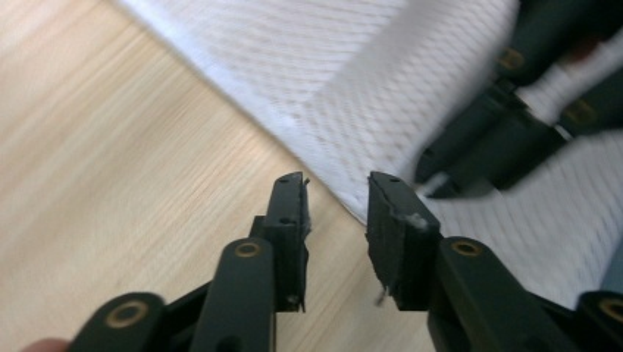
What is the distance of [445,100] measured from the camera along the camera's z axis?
0.154 meters

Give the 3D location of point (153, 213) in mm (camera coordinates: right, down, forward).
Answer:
(-66, 15, 132)

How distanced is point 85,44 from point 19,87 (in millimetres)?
33

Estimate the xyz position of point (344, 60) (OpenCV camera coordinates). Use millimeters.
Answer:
(16, -56, 155)

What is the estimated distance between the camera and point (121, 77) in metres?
0.145

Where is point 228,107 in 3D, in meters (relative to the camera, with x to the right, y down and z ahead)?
(-0.038, -0.031, 0.146)

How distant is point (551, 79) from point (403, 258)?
149mm

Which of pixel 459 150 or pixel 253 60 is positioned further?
pixel 253 60

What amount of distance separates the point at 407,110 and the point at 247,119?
0.075 meters

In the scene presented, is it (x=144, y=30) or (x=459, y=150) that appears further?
(x=144, y=30)

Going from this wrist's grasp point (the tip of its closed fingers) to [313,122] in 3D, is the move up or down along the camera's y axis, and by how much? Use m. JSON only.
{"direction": "up", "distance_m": 0.032}

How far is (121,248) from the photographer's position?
0.128m

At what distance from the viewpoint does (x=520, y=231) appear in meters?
0.142

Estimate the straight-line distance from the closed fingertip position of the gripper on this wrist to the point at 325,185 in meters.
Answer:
0.028

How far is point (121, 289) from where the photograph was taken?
4.91 inches

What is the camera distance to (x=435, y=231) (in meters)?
0.072

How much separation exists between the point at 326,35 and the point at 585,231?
0.151m

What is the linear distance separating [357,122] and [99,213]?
0.118 metres

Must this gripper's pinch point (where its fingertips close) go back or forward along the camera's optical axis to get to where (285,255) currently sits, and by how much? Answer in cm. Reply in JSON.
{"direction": "back", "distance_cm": 4.4}

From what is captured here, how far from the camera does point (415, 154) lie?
0.147m

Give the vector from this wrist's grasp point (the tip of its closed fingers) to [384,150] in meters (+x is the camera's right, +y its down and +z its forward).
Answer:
(0.024, -0.019, 0.032)

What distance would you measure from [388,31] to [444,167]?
0.264 ft

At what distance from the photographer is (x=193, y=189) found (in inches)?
5.36

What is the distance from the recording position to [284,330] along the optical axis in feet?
0.413

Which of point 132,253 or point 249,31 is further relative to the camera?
point 249,31
